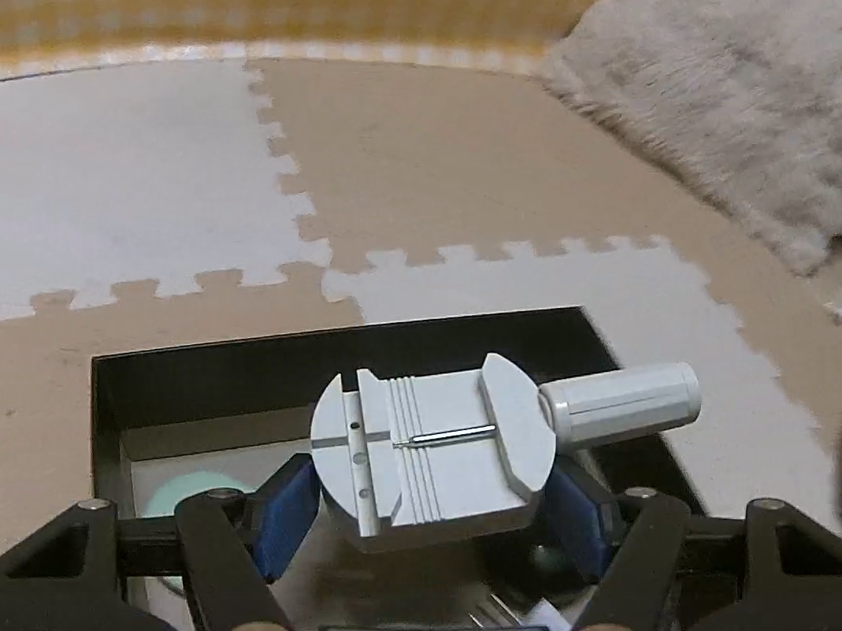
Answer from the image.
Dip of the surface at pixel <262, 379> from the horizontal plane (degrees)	88
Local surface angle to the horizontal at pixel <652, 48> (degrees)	73
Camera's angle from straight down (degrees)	46
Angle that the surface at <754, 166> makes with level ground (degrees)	84
